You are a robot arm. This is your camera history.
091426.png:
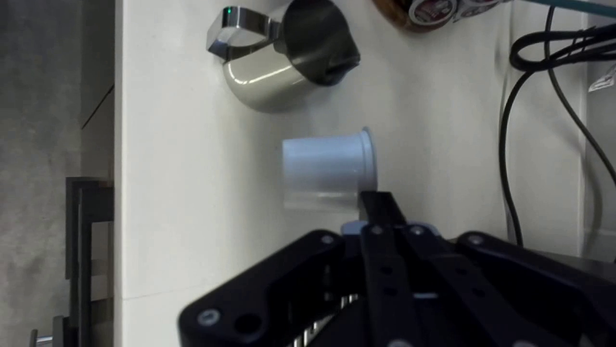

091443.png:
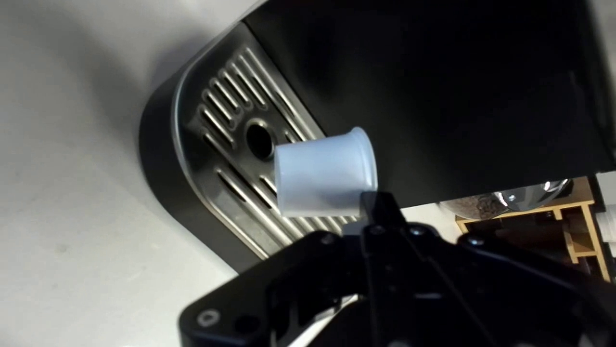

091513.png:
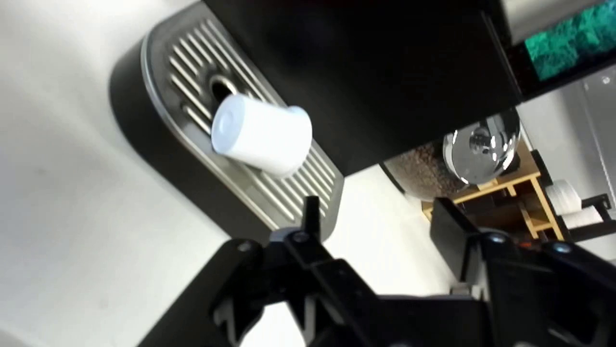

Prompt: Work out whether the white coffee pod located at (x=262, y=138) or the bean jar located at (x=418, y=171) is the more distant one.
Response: the bean jar

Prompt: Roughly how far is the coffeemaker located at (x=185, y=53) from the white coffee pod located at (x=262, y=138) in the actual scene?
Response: about 7.6cm

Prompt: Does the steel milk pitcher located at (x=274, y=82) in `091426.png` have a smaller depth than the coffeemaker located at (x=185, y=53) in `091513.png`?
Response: no

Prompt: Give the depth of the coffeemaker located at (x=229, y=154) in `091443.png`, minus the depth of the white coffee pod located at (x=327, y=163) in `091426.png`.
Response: 2.7cm

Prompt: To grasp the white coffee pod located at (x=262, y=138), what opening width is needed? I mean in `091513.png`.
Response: about 4.2cm

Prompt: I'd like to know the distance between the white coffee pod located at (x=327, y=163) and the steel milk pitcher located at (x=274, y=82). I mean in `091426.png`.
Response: about 11.4cm

